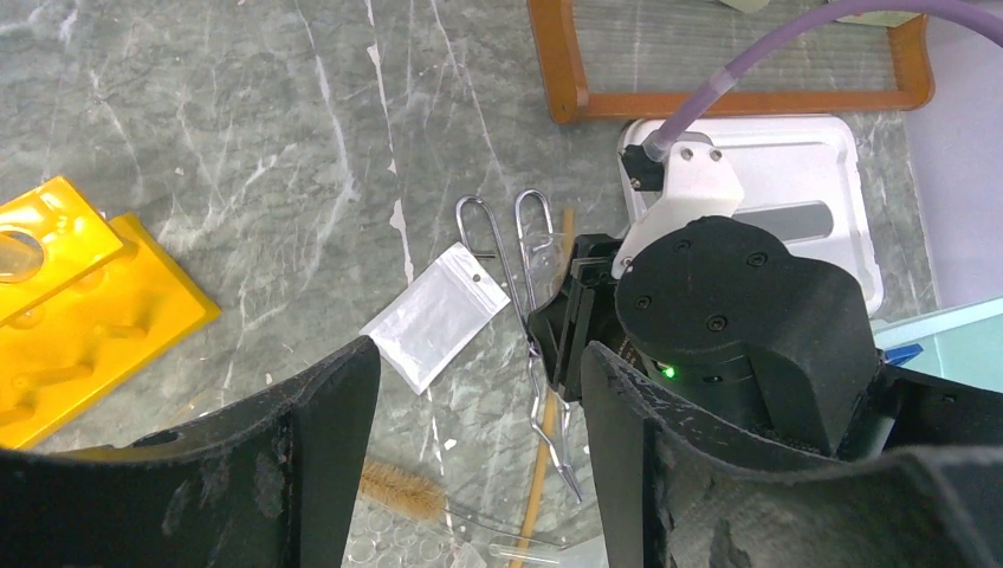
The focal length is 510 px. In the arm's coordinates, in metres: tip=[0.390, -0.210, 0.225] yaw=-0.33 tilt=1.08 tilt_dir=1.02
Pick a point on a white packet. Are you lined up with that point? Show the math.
White packet: pixel (426, 326)
Spot straight below the gripper: (370, 353)
Offset right in the picture ≈ 0.037 m
Offset up in the picture ≈ 0.020 m
Picture right, in the arm's axes = (cos(yaw), sin(yaw)) = (cos(-0.33), sin(-0.33)) = (0.946, -0.324)
Picture up, in the arm's axes = (-sin(yaw), cos(yaw)) = (0.324, 0.946)
Move = offset right × picture right + offset up × picture up = 0.037 × (0.946, -0.324) + 0.020 × (0.324, 0.946) = (0.041, 0.007) m
Goal = tip + move = (0.390, -0.210) + (0.041, 0.007) = (0.431, -0.203) m
Distance to move = √(0.041² + 0.007²) = 0.042 m
Lined up (within 0.02 m)? 0.042 ≥ 0.02, so no
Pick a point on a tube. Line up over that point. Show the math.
Tube: pixel (729, 71)
Spot straight below the gripper: (370, 353)
Offset right in the picture ≈ 0.113 m
Offset up in the picture ≈ 0.118 m
Picture right, in the arm's axes = (cos(yaw), sin(yaw)) = (cos(-0.33), sin(-0.33)) = (0.946, -0.324)
Picture up, in the arm's axes = (-sin(yaw), cos(yaw)) = (0.324, 0.946)
Move = offset right × picture right + offset up × picture up = 0.113 × (0.946, -0.324) + 0.118 × (0.324, 0.946) = (0.145, 0.075) m
Goal = tip + move = (0.390, -0.210) + (0.145, 0.075) = (0.535, -0.135) m
Distance to move = √(0.145² + 0.075²) = 0.163 m
Lined up to begin with (within 0.02 m)? 0.163 ≥ 0.02, so no
